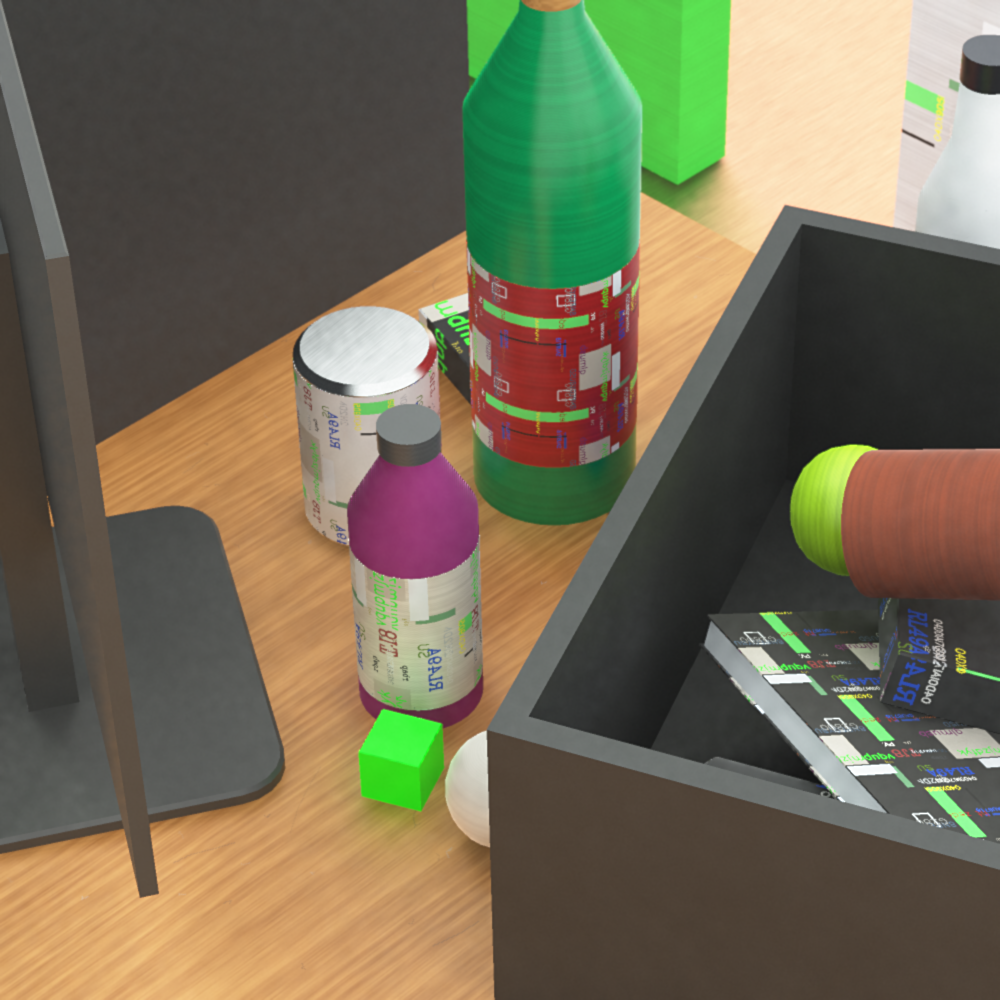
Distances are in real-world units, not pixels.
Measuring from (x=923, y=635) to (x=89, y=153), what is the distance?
1.970 ft

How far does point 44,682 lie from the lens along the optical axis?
4.550ft

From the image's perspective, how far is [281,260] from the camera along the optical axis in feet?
5.868

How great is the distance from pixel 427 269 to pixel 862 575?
19.66 inches

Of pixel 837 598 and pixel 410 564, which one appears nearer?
pixel 410 564

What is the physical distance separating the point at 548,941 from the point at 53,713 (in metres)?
0.306

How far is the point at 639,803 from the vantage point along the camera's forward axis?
1.148m

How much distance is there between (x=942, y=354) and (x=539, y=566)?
23.5 centimetres

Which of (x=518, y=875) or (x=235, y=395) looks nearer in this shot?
(x=518, y=875)

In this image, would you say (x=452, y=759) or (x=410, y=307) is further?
(x=410, y=307)

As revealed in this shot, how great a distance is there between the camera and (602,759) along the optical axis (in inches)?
44.95

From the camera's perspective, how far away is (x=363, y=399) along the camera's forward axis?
4.687ft

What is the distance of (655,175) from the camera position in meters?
3.247

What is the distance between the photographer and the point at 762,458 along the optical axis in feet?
4.804

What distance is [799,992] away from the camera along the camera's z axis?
1.183 meters

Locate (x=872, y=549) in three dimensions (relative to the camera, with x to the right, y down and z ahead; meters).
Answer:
(0.164, 0.022, 1.257)

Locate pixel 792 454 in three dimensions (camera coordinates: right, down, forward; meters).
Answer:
(0.156, -0.024, 1.519)
